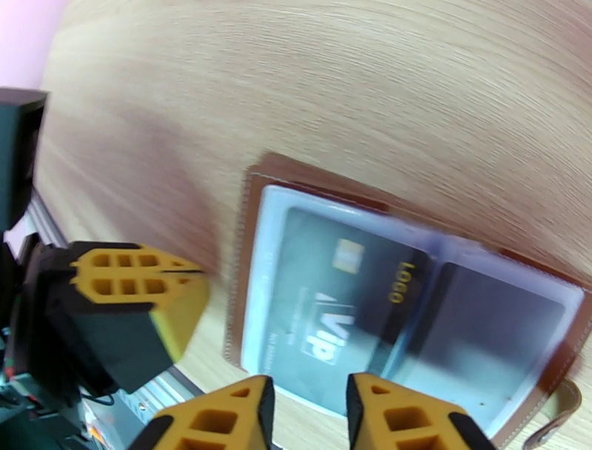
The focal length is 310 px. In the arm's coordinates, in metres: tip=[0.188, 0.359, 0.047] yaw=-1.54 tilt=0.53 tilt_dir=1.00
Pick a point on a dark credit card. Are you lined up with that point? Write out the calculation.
Dark credit card: at (348, 285)
Spot straight below the gripper: (347, 345)
Error right in the picture ≈ 0.000 m
Error up in the picture ≈ 0.026 m
Picture right, in the arm's axes = (cos(yaw), sin(yaw)) = (cos(-1.54), sin(-1.54)) = (0.031, -1.000)
Picture up, in the arm's axes = (-sin(yaw), cos(yaw)) = (1.000, 0.031)
Move = error right × picture right + error up × picture up = 0.000 × (0.031, -1.000) + 0.026 × (1.000, 0.031) = (0.026, 0.001) m
Target = tip + move = (0.188, 0.359) + (0.026, 0.001) = (0.214, 0.360) m
Distance to move = √(0.026² + 0.001²) = 0.026 m
Lined up (within 0.02 m)? 0.026 ≥ 0.02, so no
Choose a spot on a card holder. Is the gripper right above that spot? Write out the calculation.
Card holder: at (430, 341)
Spot straight below the gripper: (347, 345)
Error right in the picture ≈ 0.031 m
Error up in the picture ≈ 0.007 m
Picture right, in the arm's axes = (cos(yaw), sin(yaw)) = (cos(-1.54), sin(-1.54)) = (0.031, -1.000)
Picture up, in the arm's axes = (-sin(yaw), cos(yaw)) = (1.000, 0.031)
Move = error right × picture right + error up × picture up = 0.031 × (0.031, -1.000) + 0.007 × (1.000, 0.031) = (0.008, -0.031) m
Target = tip + move = (0.188, 0.359) + (0.008, -0.031) = (0.196, 0.328) m
Distance to move = √(0.008² + (-0.031)²) = 0.032 m
Lined up (within 0.02 m)? 0.032 ≥ 0.02, so no
